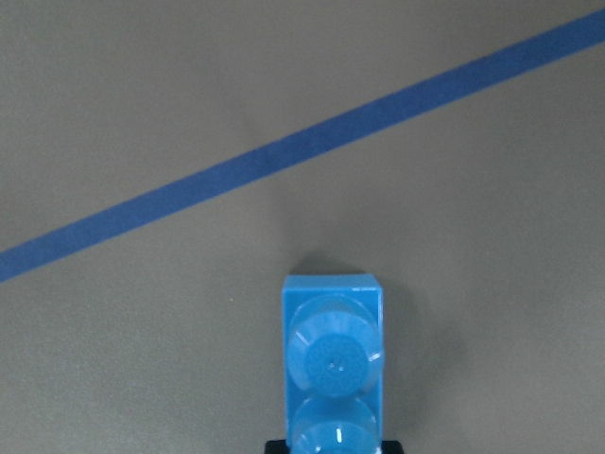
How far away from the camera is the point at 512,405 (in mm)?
171

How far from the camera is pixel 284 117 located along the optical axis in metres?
0.156

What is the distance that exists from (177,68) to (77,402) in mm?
132

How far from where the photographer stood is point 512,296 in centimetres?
16.3

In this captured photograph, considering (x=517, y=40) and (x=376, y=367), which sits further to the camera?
(x=517, y=40)

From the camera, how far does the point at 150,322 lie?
0.166 meters

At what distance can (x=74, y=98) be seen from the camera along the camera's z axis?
0.155 m

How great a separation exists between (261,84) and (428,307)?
0.102m

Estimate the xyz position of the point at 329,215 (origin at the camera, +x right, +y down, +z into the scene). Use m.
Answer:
(0.010, -0.005, 0.160)

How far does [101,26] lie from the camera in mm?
152

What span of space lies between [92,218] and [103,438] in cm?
8.7

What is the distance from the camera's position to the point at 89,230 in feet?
0.532

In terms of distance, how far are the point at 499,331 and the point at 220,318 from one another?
0.105m

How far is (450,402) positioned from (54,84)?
0.618 ft

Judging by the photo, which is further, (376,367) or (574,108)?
(574,108)

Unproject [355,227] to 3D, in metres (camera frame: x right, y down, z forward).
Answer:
(0.019, -0.001, 0.161)

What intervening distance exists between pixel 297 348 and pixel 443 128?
0.092 meters

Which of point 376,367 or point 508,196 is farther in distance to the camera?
point 508,196

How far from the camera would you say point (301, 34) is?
15.2 centimetres

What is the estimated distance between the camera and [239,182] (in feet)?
0.521

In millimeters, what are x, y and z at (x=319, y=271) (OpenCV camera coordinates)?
(6, 16, 164)
